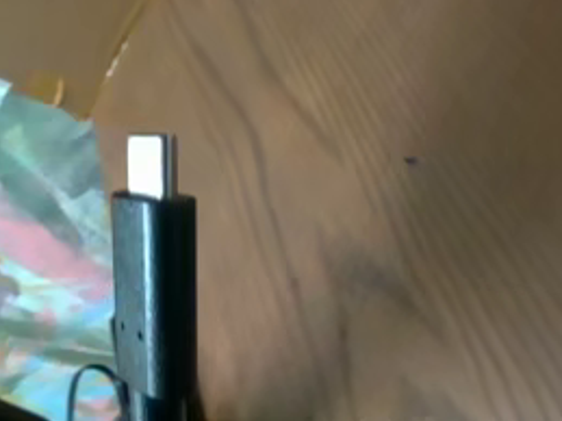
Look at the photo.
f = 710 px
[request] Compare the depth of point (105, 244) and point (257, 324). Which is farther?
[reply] Point (105, 244)
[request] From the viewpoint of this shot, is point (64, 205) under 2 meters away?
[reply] Yep
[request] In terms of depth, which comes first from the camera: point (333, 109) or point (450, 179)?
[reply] Point (450, 179)
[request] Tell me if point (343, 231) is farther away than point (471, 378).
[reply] Yep
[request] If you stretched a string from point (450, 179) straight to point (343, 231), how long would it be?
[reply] About 0.076 meters
